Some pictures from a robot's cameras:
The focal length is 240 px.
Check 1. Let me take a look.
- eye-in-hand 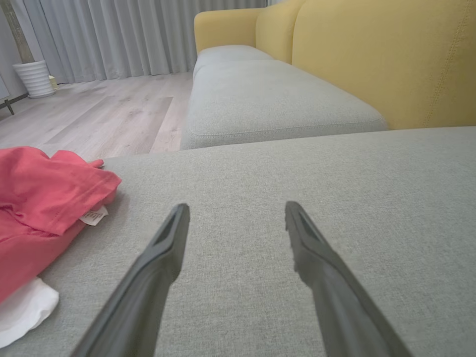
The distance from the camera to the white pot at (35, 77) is 104.7 in.
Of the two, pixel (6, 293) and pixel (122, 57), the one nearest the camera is pixel (6, 293).
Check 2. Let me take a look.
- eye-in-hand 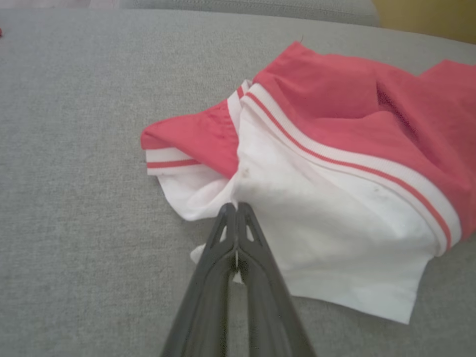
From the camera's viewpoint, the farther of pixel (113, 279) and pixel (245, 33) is pixel (245, 33).
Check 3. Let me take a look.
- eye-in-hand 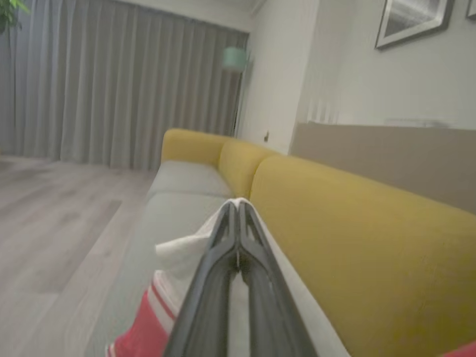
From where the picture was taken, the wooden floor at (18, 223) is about 56.6 in away.
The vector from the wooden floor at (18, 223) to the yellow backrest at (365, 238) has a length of 74.4 in.
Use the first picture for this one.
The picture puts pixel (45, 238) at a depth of 8.5 in.
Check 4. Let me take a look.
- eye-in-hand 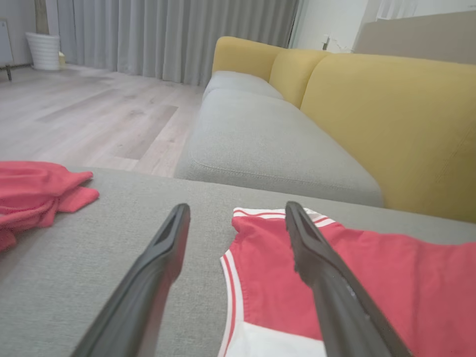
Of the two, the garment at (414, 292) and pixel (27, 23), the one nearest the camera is the garment at (414, 292).
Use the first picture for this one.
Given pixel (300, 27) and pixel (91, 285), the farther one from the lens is pixel (300, 27).
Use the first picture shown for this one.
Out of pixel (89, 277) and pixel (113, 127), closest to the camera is pixel (89, 277).
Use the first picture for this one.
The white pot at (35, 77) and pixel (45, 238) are 135.3 in apart.
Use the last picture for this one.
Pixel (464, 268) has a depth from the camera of 12.4 in.
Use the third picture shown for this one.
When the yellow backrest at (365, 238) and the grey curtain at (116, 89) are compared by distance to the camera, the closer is the yellow backrest.
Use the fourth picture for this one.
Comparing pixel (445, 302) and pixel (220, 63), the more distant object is pixel (220, 63).
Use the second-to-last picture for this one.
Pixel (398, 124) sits 42.3 in from the camera.
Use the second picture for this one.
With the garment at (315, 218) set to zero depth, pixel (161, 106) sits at 3.0 in.
